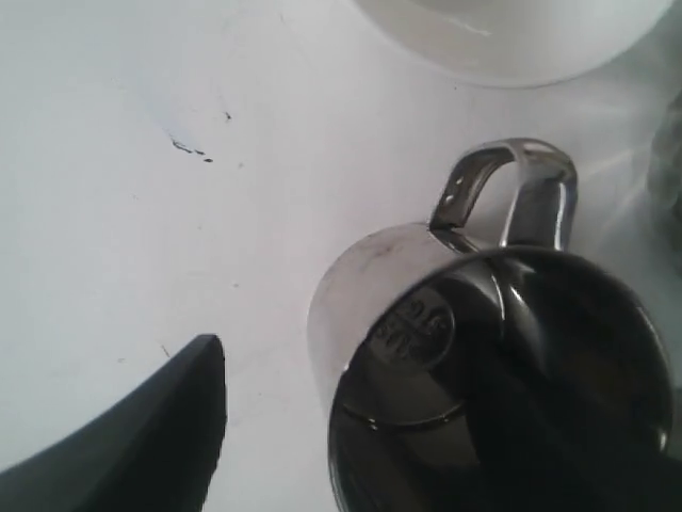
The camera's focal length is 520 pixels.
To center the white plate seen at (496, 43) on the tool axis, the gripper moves 5.6 cm to the right and 6.9 cm up.
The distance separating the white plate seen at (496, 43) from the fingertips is 13.7 cm.
